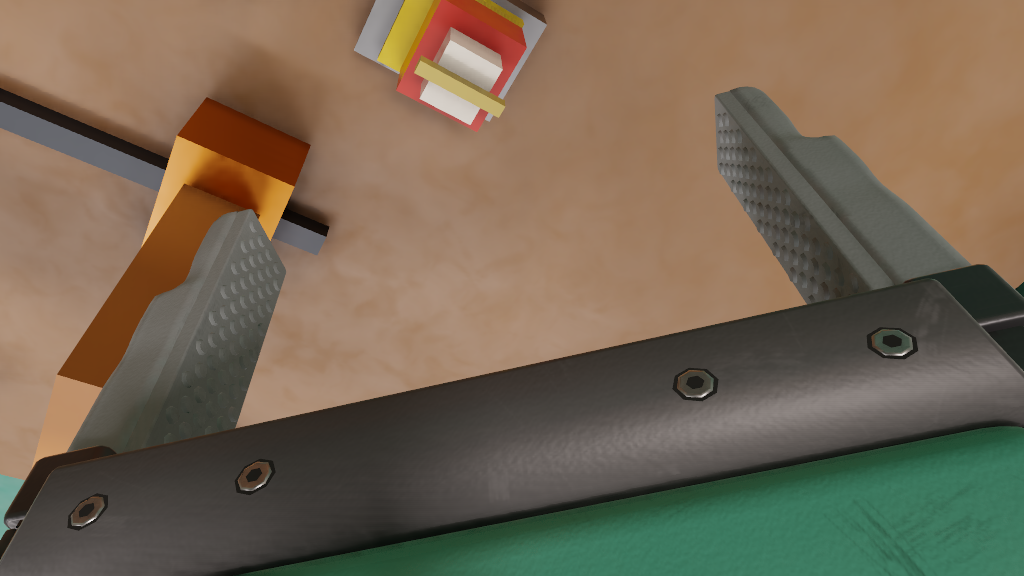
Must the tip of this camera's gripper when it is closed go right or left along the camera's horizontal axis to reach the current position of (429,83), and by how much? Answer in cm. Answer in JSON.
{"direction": "left", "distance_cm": 3.1}

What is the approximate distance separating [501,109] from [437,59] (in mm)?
36

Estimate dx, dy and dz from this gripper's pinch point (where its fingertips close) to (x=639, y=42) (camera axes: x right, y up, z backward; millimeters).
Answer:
(76, 111, -206)

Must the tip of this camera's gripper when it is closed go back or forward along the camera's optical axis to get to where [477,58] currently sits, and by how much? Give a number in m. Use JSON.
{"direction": "forward", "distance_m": 0.131}

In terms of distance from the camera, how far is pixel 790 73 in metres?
0.39

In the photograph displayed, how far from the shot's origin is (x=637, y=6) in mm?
358

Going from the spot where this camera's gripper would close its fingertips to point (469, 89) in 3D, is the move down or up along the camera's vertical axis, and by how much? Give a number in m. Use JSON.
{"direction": "up", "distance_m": 0.063}

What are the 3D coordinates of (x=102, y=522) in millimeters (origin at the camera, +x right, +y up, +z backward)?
(-47, -27, -76)

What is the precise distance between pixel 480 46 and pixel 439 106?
0.108ft

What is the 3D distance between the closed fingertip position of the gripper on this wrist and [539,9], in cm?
22.9

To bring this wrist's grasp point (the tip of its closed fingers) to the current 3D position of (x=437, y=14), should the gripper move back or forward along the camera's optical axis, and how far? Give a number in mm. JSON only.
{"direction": "forward", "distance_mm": 137}

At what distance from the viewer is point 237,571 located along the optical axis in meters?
0.07

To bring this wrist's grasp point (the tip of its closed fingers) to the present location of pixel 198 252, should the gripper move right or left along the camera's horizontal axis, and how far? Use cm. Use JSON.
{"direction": "left", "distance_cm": 6.4}

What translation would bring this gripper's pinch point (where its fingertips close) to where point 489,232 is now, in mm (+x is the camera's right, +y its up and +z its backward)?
(-9, 12, -276)

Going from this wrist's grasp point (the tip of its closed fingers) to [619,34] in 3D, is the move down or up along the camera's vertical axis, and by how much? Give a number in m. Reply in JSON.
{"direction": "up", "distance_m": 0.114}

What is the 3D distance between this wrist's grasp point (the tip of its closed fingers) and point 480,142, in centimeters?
24.5

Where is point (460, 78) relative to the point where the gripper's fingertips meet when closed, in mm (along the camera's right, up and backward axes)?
(-17, 68, -134)

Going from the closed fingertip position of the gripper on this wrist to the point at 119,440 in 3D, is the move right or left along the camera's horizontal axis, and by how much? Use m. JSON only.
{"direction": "left", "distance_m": 0.056}

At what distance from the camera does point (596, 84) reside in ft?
1.25

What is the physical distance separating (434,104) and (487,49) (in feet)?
0.12
